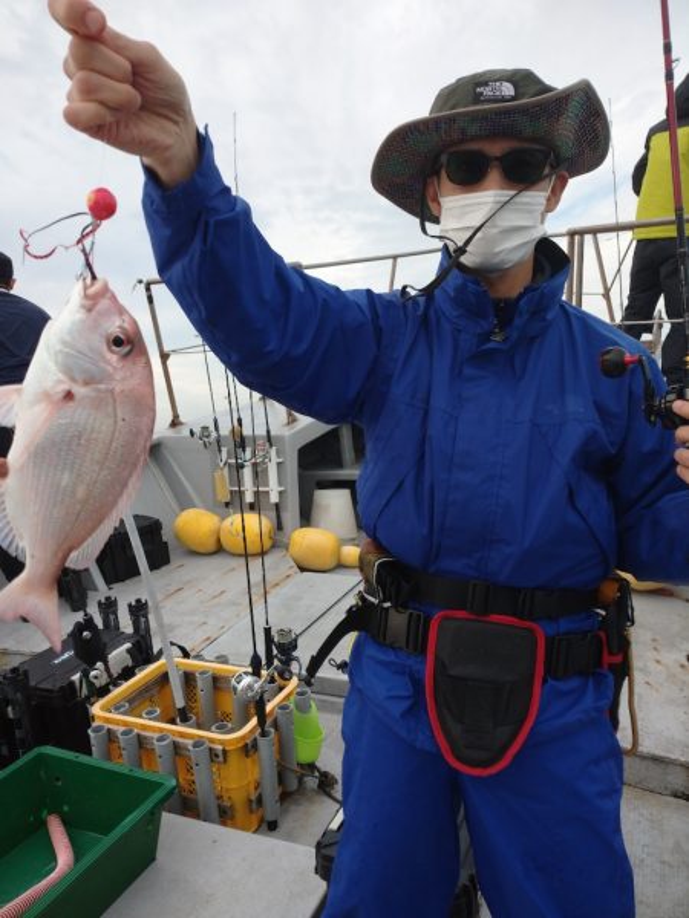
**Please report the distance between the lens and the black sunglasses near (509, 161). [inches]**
43.1 inches

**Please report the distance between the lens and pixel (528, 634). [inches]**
41.2 inches

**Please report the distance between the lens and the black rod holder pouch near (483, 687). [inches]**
41.3 inches

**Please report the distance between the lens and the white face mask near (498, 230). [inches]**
43.2 inches

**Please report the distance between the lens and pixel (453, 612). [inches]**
42.0 inches

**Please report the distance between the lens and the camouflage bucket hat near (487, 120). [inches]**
42.3 inches

